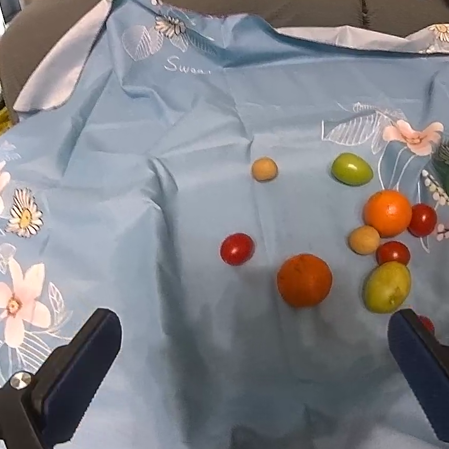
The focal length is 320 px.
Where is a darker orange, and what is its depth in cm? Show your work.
Pixel: (303, 280)
Opposite edges: (276, 281), (332, 281)
Apparent size = 332 - 276 = 56 px
Real size ≈ 4.2 cm
Distance = focal length × real size / apparent size = 320 × 4.2 / 56 = 24.0 cm
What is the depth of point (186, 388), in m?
0.18
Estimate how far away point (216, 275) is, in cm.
26.4
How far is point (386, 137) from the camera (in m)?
0.35
